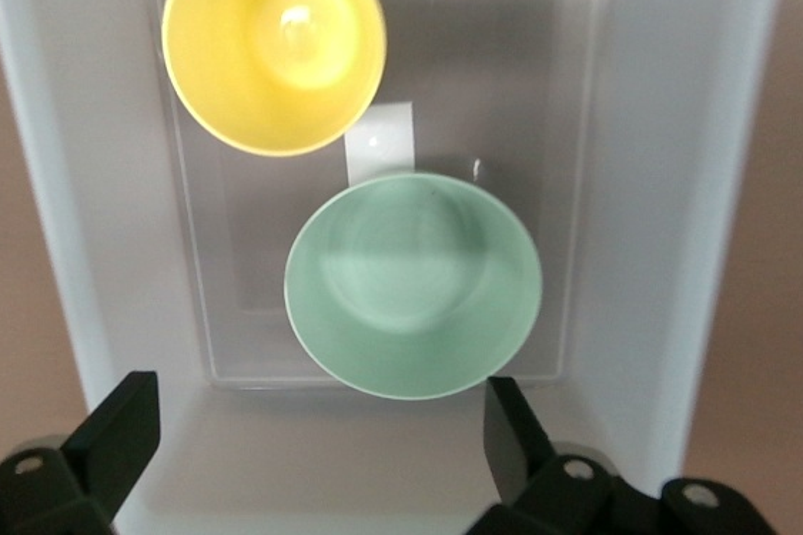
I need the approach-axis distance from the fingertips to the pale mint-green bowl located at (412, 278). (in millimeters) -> 148 millimeters
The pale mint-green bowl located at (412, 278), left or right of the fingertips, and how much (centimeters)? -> right by 4.1 centimeters
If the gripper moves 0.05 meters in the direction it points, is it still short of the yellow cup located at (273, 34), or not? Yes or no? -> yes
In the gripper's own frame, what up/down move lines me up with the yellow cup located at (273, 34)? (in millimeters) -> up by 132 millimeters
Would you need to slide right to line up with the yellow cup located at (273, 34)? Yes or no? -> no
